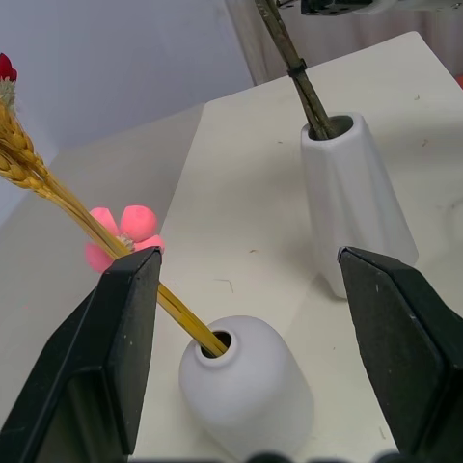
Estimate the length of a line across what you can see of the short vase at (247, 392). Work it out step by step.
Real size: about 7.0 cm
Endpoints: (200, 424), (295, 361)
Apparent size = sqrt((295 - 200)^2 + (424 - 361)^2) = 114 px
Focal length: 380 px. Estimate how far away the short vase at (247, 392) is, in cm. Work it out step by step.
Distance = focal length * real size / apparent size = 380 * 7.0 / 114 = 23.3 cm
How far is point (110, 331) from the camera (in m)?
0.066
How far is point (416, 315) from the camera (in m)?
0.069
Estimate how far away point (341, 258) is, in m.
0.110
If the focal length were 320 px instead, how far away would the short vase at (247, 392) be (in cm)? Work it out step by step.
Distance = focal length * real size / apparent size = 320 * 7.0 / 114 = 19.6 cm
